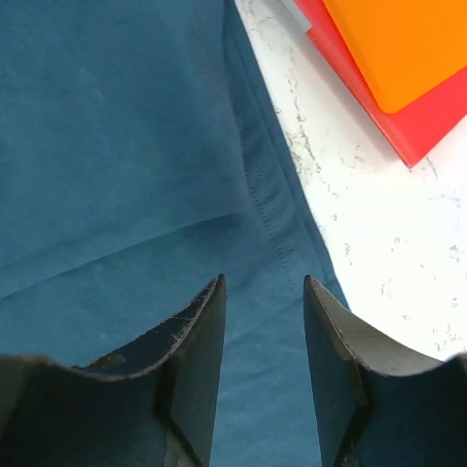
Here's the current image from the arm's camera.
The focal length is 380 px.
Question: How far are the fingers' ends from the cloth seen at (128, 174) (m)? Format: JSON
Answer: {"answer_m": 0.091}

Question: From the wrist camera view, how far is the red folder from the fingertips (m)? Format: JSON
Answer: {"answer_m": 0.121}

